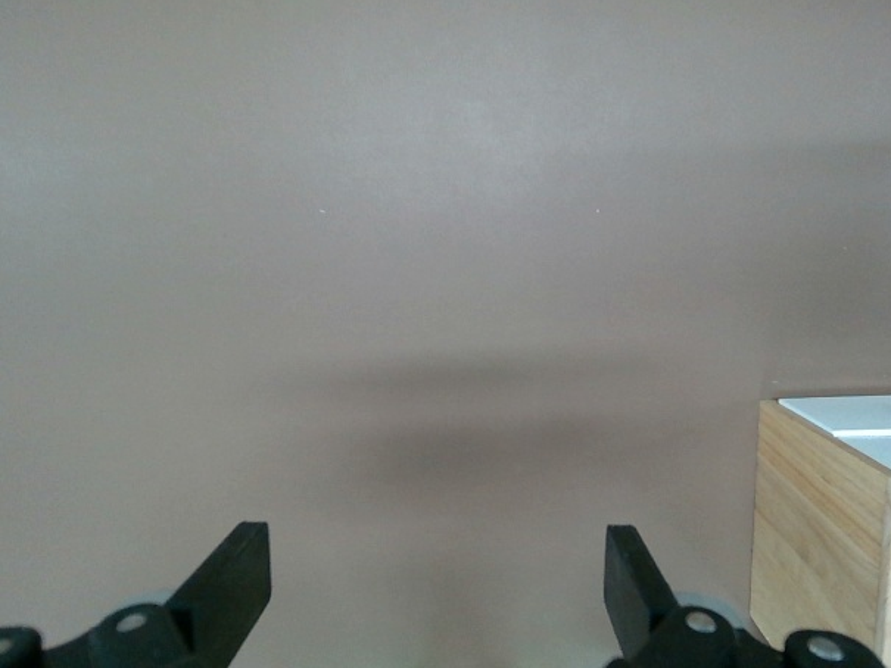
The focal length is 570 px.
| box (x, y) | [841, 543] |
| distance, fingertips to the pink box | pink box not visible |
